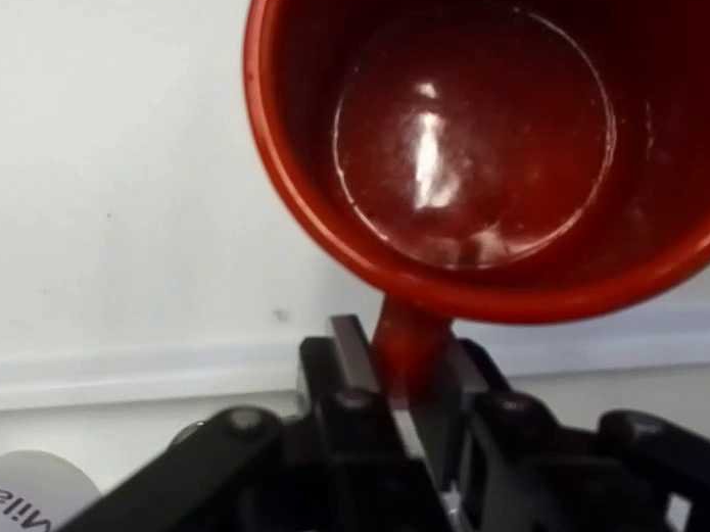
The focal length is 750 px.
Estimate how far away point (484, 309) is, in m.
0.125
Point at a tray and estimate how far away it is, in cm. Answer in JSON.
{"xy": [71, 264], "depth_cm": 34.1}
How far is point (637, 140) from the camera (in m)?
0.162
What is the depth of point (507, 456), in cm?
11.4
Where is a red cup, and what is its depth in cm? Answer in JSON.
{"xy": [538, 81], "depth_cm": 17.0}
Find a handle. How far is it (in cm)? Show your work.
Position in the image: (412, 334)
Opposite edges: (373, 339), (437, 361)
Apparent size = √((437 - 373)² + (361 - 339)²) = 68 px
Real size ≈ 1.4 cm
Distance from the camera = focal length · real size / apparent size = 750 · 1.4 / 68 = 15.4 cm
